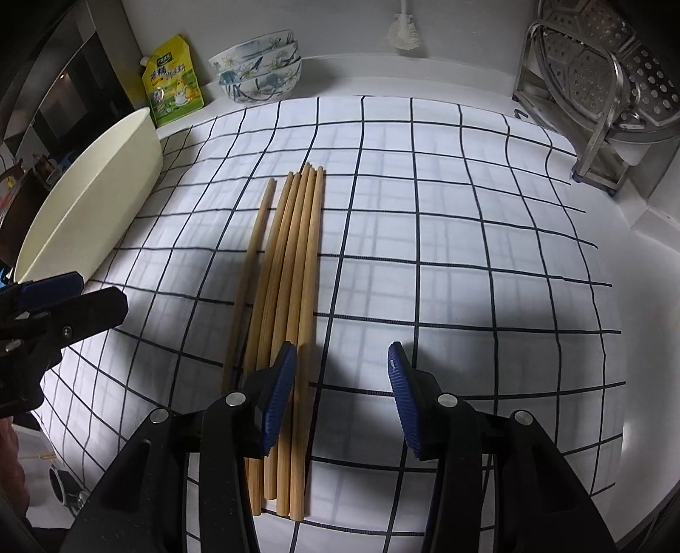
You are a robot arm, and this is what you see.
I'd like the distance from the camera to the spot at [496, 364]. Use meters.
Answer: Roughly 0.121 metres.
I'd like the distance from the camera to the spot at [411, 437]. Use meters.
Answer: Roughly 0.072 metres.
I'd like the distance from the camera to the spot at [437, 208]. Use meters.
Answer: Roughly 0.171 metres.
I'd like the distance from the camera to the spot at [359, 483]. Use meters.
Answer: Roughly 0.104 metres.
